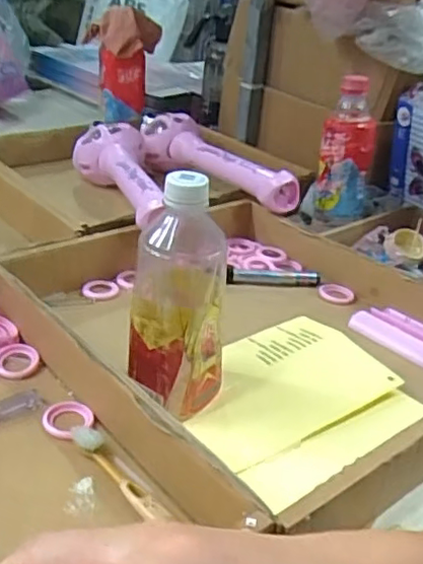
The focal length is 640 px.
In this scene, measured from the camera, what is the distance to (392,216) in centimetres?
79.6

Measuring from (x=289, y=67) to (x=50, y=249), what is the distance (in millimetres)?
470

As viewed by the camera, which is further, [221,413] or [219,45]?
[219,45]

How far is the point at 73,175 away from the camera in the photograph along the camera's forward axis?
0.911 meters

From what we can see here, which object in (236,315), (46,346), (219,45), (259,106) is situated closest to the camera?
(46,346)

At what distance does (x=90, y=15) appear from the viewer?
184.5cm

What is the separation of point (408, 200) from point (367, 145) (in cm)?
13.2

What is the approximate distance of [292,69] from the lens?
35.09 inches

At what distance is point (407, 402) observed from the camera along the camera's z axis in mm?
539

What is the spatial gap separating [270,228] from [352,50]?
0.823 feet

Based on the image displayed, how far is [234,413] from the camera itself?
0.508 m

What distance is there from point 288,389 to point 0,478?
0.768 feet

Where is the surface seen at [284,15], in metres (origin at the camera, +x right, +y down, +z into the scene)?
(0.101, -0.371, 0.885)

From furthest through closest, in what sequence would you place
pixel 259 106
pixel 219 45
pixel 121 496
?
pixel 219 45 > pixel 259 106 > pixel 121 496

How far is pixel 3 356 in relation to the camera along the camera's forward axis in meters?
0.529

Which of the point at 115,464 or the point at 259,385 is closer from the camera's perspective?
the point at 115,464

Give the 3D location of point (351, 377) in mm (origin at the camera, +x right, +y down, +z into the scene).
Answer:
(116, 80, 551)

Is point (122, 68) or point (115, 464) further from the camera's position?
point (122, 68)

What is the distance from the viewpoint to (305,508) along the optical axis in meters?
0.369

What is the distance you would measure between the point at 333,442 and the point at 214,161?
1.499ft

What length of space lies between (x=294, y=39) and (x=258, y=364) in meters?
0.510

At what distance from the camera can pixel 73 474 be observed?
1.419ft

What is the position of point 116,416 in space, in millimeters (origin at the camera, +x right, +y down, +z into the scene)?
(-68, 96, 457)
